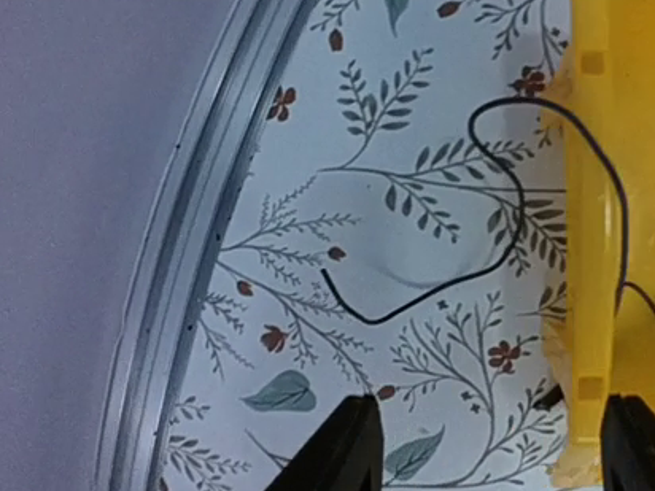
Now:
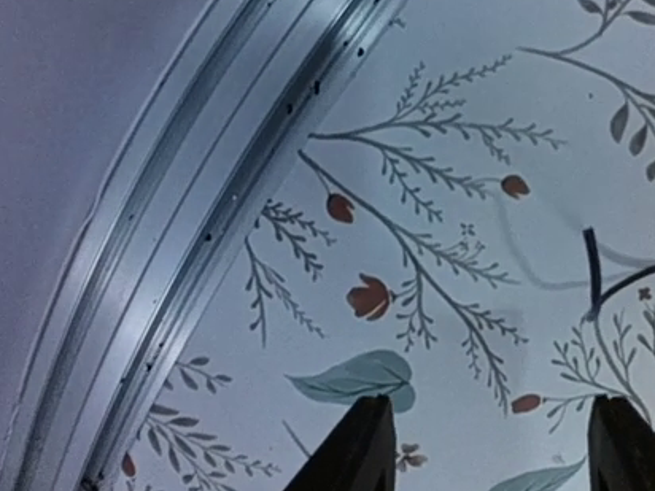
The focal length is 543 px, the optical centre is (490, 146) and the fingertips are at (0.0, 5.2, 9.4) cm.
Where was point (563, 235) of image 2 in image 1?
[375, 277]
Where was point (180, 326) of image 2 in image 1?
[178, 383]
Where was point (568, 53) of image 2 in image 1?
[348, 164]
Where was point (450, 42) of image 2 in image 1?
[280, 178]
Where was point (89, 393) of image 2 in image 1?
[136, 448]
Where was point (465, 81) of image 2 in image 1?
[293, 199]
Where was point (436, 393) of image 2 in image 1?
[327, 393]
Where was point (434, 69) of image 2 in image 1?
[275, 195]
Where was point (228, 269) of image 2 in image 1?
[194, 338]
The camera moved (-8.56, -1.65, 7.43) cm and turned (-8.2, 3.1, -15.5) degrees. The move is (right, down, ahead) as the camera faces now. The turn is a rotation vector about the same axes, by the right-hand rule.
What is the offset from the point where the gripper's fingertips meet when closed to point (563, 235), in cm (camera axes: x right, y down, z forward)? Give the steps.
In image 1: (375, 277)
Lens distortion: small
Corrected for the turn = (375, 277) rotated by (8.2, -3.1, 15.5) degrees = (326, 160)
Parallax in x = 326 - 563 = -237 px
Pixels from centre = 326 - 490 = -164 px
Depth = (focal length * move right - pixels from centre * move ahead) / parallax = (543 * (-8.56) - (-164) * 7.43) / (-237) = (-4648.08 - (-1218.52)) / (-237) = -3429.56 / (-237) = 14.5 cm
Right of the camera = (x - centre x) * depth / focal length = (563 - 490) * 14.5 / 543 = 1.9 cm
Down from the camera = (y - centre y) * depth / focal length = (235 - 146) * 14.5 / 543 = 2.4 cm
Offset = (right, down, depth) - fingertips = (1.9, 2.4, 14.5) - (0.0, 5.2, 9.4) = (1.9, -2.8, 5.1) cm
Would the fingertips close on that exact spot? no
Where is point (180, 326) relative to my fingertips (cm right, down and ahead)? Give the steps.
In image 1: (178, 383)
Lens distortion: too large to triangulate
Depth by eye ≈ 13.0 cm
Right of the camera ≈ -8.7 cm
Down from the camera ≈ 5.1 cm
Offset = (right, down, depth) - fingertips = (-8.7, 5.1, 13.0) - (0.0, 5.2, 9.4) = (-8.7, -0.1, 3.6) cm
Would the fingertips close on that exact spot? no
